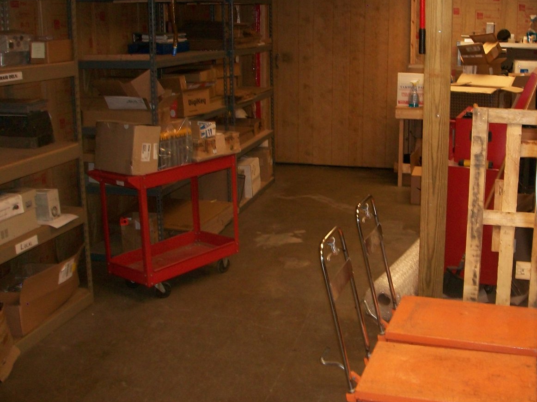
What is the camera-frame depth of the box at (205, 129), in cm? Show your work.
Edges: (192, 127), (216, 127)
Actual size across the view ~ 15.2 cm
Size in pixels = 216 - 192 = 24 px
Focal length ~ 690 px
Depth = focal length * actual size / size in pixels = 690 * 15.2 / 24 = 437.0 cm
